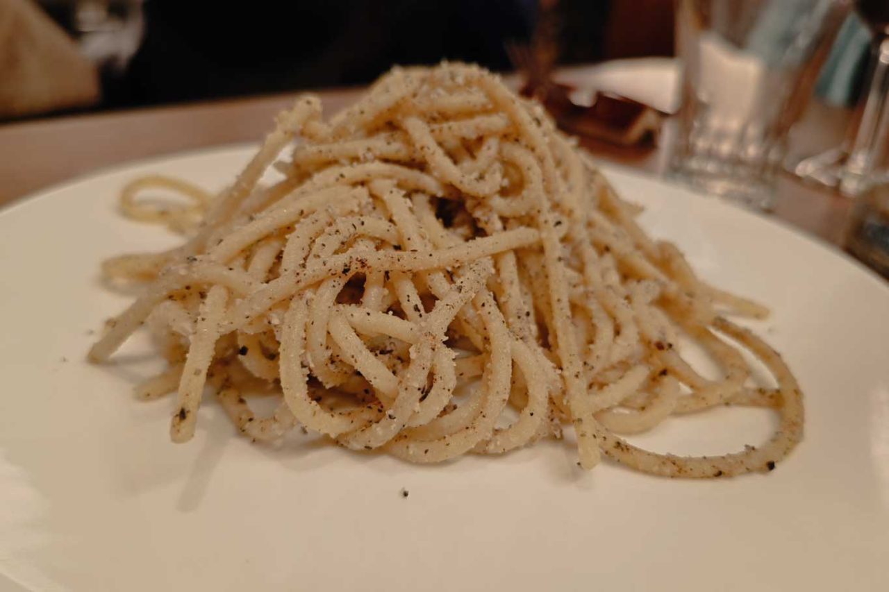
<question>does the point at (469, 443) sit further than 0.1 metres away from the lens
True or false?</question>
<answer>True.</answer>
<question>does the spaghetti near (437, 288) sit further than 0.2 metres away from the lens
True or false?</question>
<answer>True.</answer>
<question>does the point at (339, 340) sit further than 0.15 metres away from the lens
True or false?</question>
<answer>True.</answer>
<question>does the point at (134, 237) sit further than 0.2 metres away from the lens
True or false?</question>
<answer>True.</answer>
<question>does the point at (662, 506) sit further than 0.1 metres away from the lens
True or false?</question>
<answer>True.</answer>
